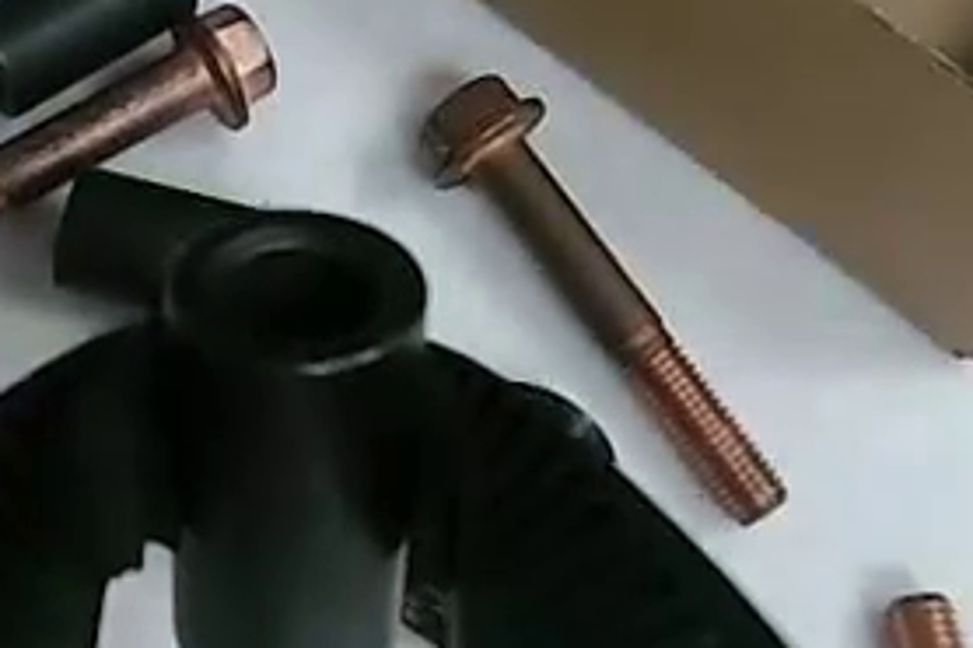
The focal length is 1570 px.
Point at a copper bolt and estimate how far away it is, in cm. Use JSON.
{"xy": [477, 131], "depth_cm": 23.3}
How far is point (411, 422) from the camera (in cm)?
12.5
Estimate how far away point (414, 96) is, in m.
0.252
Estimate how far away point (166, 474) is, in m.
0.128
